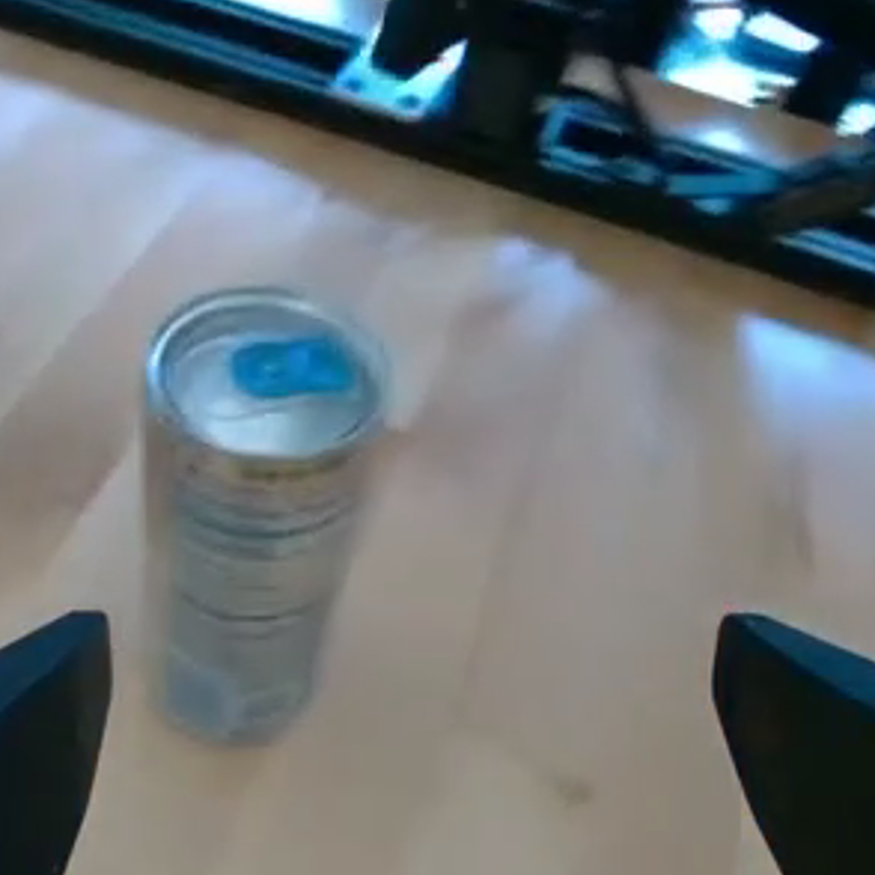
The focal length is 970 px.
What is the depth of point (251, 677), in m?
0.255
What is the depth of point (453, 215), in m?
0.479
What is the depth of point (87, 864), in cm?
26.0
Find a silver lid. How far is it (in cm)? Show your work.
Position in the image: (263, 358)
Edges: (147, 373), (385, 373)
Size in pixels = 385 - 147 = 238 px
True size: about 5.0 cm
Distance from the camera = focal length * true size / size in pixels = 970 * 5.0 / 238 = 20.4 cm
